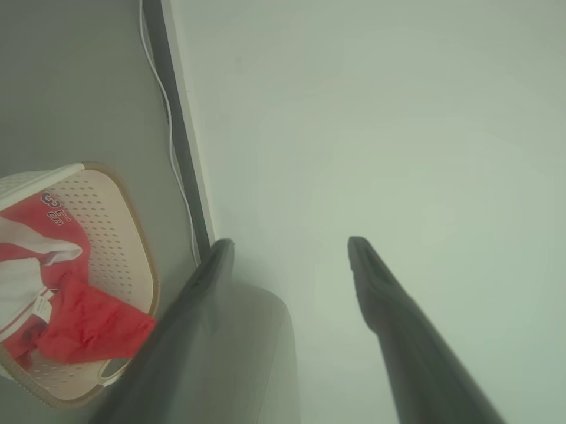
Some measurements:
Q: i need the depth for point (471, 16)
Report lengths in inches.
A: 21.0
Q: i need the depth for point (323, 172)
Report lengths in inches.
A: 29.8
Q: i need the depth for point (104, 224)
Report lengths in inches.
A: 18.6
